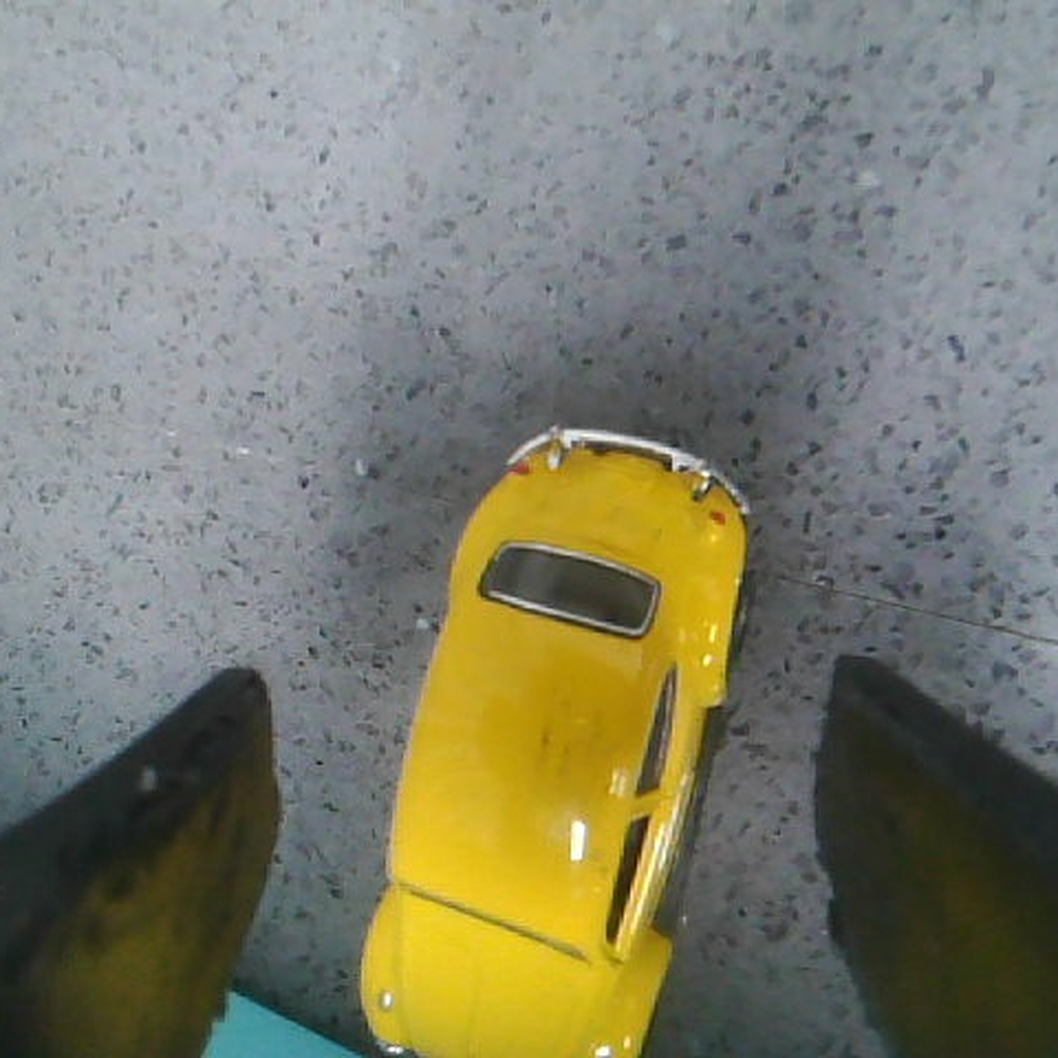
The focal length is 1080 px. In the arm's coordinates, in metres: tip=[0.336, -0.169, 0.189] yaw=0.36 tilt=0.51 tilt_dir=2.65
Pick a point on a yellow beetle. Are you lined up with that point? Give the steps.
Yellow beetle: at (567, 728)
Where the gripper would land: (619, 729)
Offset right in the image ≈ -0.008 m
Offset up in the image ≈ 0.000 m
Image right, in the arm's axes = (cos(yaw), sin(yaw)) = (cos(0.36), sin(0.36)) = (0.936, 0.352)
Image up, in the arm's axes = (-sin(yaw), cos(yaw)) = (-0.352, 0.936)
Move = offset right × image right + offset up × image up = -0.008 × (0.936, 0.352) + 0.000 × (-0.352, 0.936) = (-0.007, -0.003) m
Goal = tip + move = (0.336, -0.169) + (-0.007, -0.003) = (0.329, -0.172) m
Length of the move = √((-0.007)² + (-0.003)²) = 0.008 m
Lined up (within 0.02 m)? 0.008 < 0.02, so yes
